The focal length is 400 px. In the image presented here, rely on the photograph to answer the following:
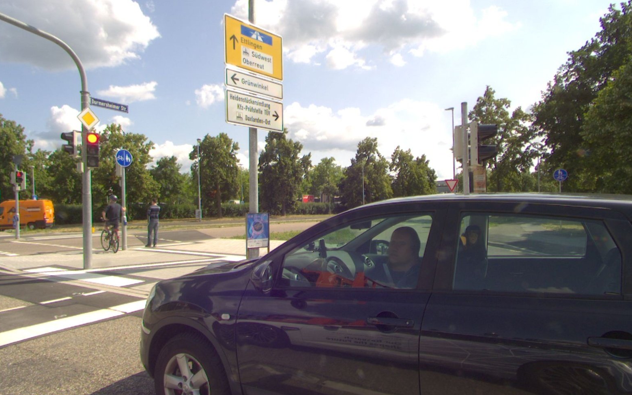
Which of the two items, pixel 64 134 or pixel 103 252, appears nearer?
pixel 64 134

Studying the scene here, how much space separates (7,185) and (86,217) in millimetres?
12521

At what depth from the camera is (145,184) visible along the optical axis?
39.9 m

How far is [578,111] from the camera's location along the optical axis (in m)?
34.5

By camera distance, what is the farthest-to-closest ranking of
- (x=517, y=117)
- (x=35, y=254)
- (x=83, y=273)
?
(x=517, y=117) → (x=35, y=254) → (x=83, y=273)

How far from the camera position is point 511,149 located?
37665 millimetres

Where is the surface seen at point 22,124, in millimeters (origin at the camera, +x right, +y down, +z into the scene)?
(-37383, -8927, 49705)

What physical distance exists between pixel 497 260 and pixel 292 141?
50.6 metres

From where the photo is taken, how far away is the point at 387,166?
2654 inches

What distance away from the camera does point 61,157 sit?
55317mm

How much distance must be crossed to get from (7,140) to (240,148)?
2976 centimetres

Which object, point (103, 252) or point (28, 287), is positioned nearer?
point (28, 287)

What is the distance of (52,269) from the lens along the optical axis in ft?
30.8

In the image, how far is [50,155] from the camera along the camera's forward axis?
55785mm

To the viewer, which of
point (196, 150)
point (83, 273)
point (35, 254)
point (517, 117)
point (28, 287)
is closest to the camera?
point (28, 287)

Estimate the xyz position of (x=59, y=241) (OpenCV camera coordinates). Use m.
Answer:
(-11.09, 1.83, 16.78)

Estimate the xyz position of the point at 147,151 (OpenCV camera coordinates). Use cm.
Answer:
(-1785, -473, 4178)

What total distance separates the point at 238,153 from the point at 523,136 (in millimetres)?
29852

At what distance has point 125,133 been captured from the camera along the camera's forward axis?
134 feet

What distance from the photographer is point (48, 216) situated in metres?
31.9

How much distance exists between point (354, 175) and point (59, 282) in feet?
195

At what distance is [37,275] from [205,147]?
122 feet
